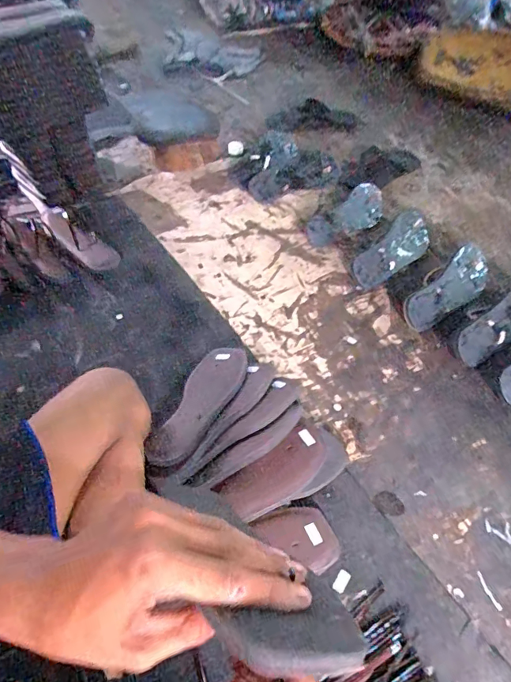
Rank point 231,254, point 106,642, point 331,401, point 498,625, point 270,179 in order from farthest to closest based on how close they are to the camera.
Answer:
point 270,179 > point 231,254 > point 331,401 > point 498,625 > point 106,642

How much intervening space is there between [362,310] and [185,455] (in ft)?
1.51

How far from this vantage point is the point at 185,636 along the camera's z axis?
0.812 ft

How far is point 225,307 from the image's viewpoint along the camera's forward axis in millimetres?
843

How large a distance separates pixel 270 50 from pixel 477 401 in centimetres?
139.1

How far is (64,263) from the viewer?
85.7 cm

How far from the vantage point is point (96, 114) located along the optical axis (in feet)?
3.61

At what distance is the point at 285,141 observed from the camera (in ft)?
3.75

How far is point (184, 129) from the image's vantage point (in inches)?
44.40

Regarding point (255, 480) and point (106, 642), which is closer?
point (106, 642)

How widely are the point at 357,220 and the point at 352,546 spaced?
0.68m

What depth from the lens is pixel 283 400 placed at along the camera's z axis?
0.63 meters

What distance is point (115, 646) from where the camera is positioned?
0.23 m

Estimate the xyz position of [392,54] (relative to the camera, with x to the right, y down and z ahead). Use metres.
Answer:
(0.444, -0.929, 1.486)

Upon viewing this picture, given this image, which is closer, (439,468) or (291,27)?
(439,468)

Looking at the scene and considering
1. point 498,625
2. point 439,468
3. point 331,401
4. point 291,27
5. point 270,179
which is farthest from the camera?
point 291,27

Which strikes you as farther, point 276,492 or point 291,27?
point 291,27

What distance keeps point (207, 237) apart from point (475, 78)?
103.6 centimetres

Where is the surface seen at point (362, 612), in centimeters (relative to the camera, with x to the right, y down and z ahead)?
(12.5, 31.5, 50.9)

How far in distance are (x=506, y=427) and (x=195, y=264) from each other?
0.62 metres

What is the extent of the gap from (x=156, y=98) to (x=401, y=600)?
4.203ft

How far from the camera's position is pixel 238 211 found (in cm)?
102.2

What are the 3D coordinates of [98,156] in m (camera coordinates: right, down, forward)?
(-0.420, -0.492, 1.192)
